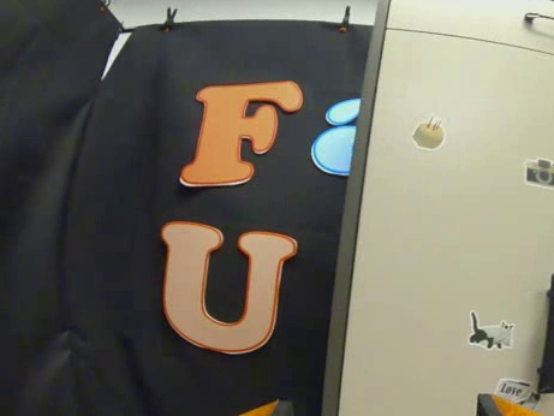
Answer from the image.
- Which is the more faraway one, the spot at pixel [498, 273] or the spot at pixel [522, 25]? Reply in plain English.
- The spot at pixel [522, 25] is further away.
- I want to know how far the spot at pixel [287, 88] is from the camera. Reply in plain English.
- Roughly 94.4 cm.
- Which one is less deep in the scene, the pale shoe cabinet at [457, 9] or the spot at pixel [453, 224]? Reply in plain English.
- That would be the spot at pixel [453, 224].
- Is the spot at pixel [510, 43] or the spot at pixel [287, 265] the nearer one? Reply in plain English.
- The spot at pixel [510, 43] is closest.
